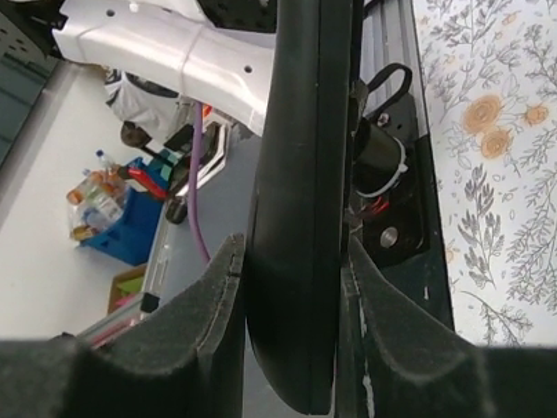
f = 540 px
In this photo, of the spot at pixel (184, 128) and the spot at pixel (25, 181), the more distant one is the spot at pixel (25, 181).
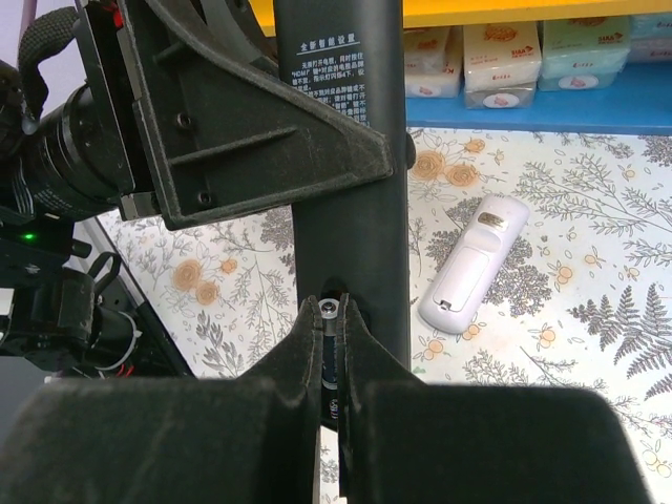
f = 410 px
In this photo, of the spot at pixel (202, 318) and the spot at pixel (90, 27), the more distant one is the spot at pixel (202, 318).
